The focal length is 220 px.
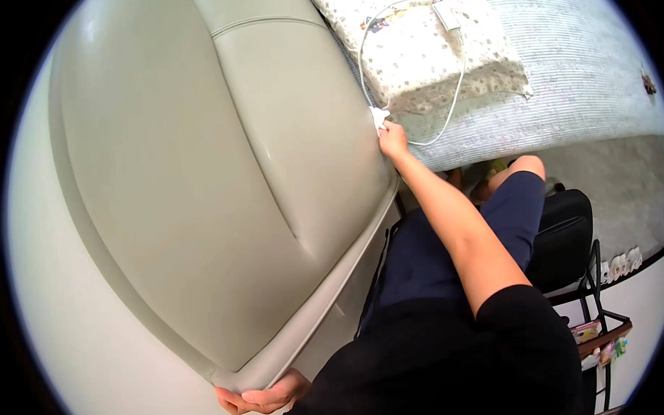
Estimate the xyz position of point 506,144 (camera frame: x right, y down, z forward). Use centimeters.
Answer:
(46.3, -17.5, 43.5)

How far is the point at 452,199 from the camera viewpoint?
316 millimetres

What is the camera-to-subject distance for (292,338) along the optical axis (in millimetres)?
264

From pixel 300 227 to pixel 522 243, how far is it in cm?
43.5

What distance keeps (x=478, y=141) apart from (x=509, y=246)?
0.948 ft

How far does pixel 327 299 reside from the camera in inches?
12.55

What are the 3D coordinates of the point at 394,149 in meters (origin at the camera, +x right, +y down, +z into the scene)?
(0.125, -0.118, 0.421)

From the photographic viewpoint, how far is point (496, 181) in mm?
508

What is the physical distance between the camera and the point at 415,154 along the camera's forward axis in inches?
22.65

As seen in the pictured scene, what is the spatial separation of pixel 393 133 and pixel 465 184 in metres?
0.75

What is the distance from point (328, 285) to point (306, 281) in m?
0.04

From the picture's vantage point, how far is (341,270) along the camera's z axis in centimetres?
35.8

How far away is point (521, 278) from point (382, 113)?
43.5cm

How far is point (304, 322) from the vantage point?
0.936ft

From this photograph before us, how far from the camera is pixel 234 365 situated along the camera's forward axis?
0.22 m

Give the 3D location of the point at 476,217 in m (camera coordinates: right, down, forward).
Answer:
(0.221, 0.015, 0.285)

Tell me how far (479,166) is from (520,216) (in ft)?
2.17

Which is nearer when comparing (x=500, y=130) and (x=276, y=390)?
(x=276, y=390)

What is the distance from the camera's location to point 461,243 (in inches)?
11.09
